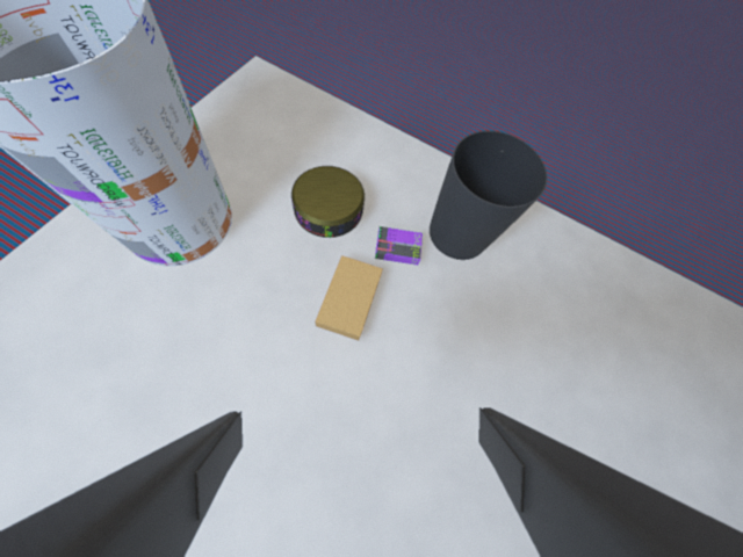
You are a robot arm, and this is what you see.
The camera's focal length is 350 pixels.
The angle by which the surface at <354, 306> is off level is 0°.
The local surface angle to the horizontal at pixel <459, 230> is 86°.
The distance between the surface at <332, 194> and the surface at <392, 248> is 9.3 centimetres.
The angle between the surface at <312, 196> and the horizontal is 0°.
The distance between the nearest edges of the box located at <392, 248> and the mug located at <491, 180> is 1.2 centimetres.
